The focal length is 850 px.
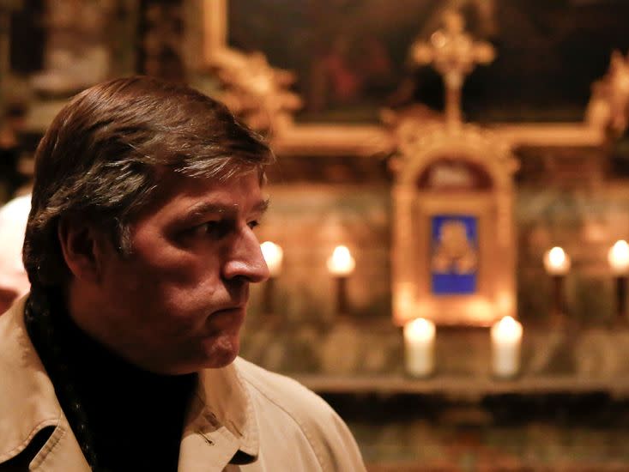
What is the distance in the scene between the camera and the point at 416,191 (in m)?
4.42

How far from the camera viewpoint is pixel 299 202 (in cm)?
462

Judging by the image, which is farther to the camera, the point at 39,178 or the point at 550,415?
the point at 550,415

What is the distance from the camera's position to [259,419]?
1.27 meters

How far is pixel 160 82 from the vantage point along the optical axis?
1.13 metres

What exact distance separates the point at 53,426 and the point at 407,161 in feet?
11.3

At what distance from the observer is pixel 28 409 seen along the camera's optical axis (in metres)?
1.09

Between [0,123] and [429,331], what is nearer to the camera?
[429,331]

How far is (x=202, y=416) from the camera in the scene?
117cm

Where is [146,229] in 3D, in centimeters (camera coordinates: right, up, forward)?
(-22, 1, 108)

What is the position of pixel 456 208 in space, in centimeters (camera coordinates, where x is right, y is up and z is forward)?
(74, 15, 441)

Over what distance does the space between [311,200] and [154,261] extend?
3547 mm

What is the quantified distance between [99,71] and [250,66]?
2.63ft

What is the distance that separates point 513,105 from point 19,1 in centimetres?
286

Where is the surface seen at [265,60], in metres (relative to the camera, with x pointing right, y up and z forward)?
(-0.26, 0.95, 4.59)

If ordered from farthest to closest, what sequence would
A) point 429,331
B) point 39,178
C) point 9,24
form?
point 9,24 > point 429,331 > point 39,178

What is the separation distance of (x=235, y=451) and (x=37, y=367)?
29cm

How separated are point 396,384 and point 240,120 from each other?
3.05 metres

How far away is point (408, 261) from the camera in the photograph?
4.41 m

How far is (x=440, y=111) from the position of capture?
456cm

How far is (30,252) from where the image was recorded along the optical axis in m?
1.17

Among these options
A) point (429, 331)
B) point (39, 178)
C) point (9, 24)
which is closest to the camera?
point (39, 178)
